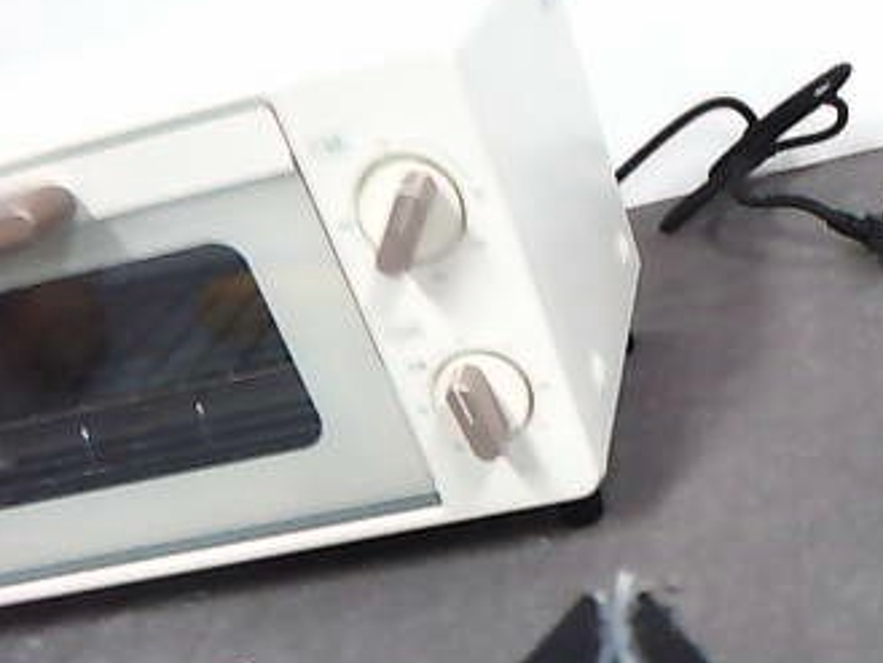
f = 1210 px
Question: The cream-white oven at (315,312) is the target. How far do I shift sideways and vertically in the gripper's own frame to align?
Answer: left by 107 mm, down by 57 mm

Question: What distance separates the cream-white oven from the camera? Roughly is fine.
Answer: 427 mm

